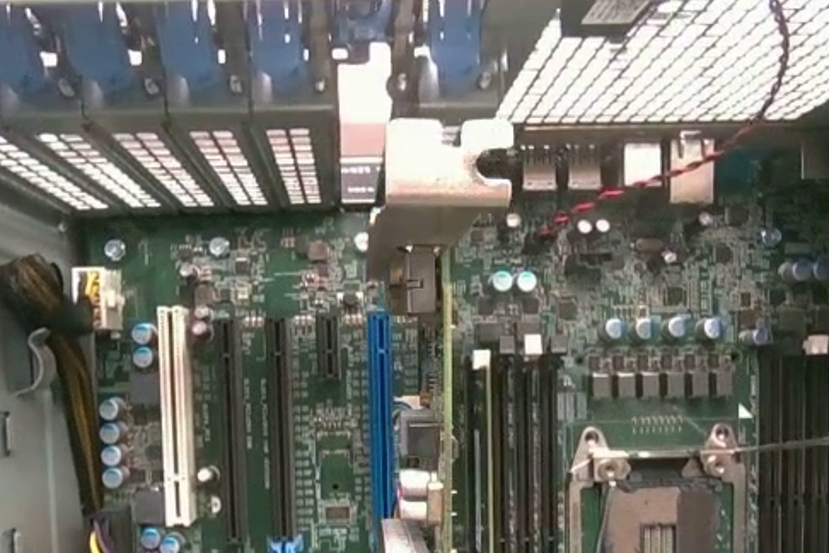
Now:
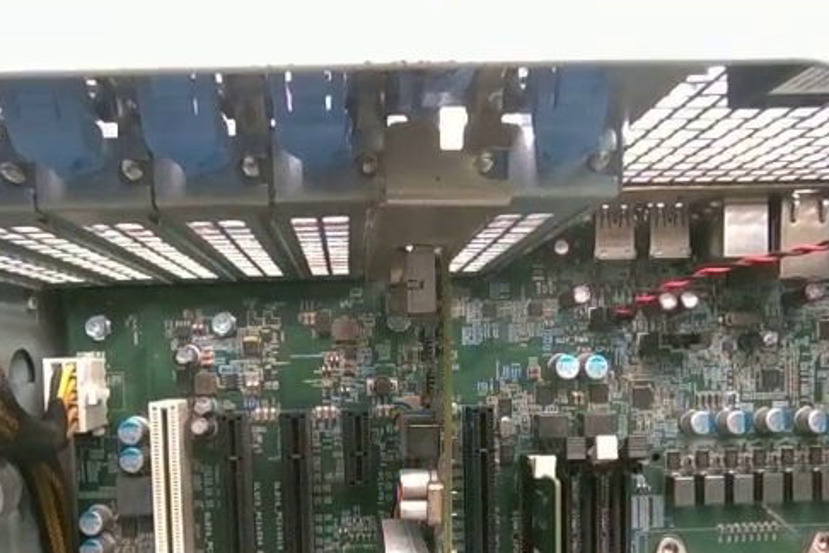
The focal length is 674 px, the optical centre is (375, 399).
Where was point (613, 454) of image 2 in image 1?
[538, 350]
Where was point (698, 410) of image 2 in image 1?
[612, 319]
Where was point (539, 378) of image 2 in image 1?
[481, 292]
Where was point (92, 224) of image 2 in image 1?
[121, 133]
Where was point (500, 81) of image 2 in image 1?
[411, 26]
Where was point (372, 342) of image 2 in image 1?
[341, 262]
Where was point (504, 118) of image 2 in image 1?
[415, 51]
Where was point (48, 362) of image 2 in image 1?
[76, 270]
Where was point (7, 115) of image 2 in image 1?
[64, 41]
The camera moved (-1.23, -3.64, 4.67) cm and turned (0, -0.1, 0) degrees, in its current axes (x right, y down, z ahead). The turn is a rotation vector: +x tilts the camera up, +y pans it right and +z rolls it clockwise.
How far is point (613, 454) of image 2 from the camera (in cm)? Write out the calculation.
In image 1: (538, 350)
Lens distortion: small
With the camera's turn undone = (538, 350) rotated by (0, 0.1, 0) degrees = (539, 350)
Disparity in y = 350 − 454 = -104 px
Pixels from centre = 350 − 399 = -49 px
Depth = (focal length × move down − pixels from centre × move ahead) ÷ disparity = (674 × (-3.64) − (-49) × 4.67) ÷ (-104) = (-2453.36 − (-228.83)) ÷ (-104) = -2224.53 ÷ (-104) = 21.4 cm
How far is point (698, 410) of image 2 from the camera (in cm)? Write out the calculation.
In image 1: (612, 319)
Lens distortion: small
With the camera's turn undone = (612, 319) rotated by (0, 0.1, 0) degrees = (613, 319)
Disparity in y = 319 − 410 = -91 px
Pixels from centre = 319 − 399 = -80 px
Depth = (focal length × move down − pixels from centre × move ahead) ÷ disparity = (674 × (-3.64) − (-80) × 4.67) ÷ (-91) = (-2453.36 − (-373.6)) ÷ (-91) = -2079.76 ÷ (-91) = 22.9 cm
